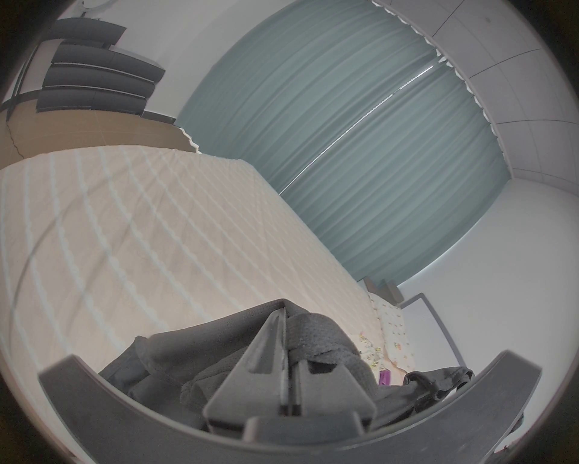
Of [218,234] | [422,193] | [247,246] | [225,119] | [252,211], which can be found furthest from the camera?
[225,119]

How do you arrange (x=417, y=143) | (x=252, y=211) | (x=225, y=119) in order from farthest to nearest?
1. (x=225, y=119)
2. (x=417, y=143)
3. (x=252, y=211)

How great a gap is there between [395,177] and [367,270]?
3.328 ft

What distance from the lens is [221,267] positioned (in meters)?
0.386

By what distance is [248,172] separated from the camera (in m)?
1.004

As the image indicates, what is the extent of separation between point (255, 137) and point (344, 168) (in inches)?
35.65

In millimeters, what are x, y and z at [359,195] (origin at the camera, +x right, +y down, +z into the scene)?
(659, -341, 1374)

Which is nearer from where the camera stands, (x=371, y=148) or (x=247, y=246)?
(x=247, y=246)

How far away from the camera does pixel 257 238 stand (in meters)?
0.606

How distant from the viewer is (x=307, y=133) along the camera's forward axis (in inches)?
50.47

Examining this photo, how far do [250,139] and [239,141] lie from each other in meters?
0.127

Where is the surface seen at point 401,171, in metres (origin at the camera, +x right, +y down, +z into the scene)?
(1.051, -0.558, 1.209)

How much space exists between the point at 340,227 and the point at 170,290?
1.474 m

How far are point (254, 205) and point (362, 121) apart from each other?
1249 millimetres

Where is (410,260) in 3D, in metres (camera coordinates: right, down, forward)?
(1.368, 0.323, 1.475)

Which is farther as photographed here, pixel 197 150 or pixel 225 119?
pixel 197 150

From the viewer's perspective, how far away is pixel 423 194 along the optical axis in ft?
4.002

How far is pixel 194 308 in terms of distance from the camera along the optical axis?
26.5 centimetres

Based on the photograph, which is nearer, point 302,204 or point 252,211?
point 252,211

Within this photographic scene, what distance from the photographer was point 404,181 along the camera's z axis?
1231 millimetres

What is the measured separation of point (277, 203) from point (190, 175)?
61.9cm

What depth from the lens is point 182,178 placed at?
1.555ft

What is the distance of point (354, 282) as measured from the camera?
1.246m
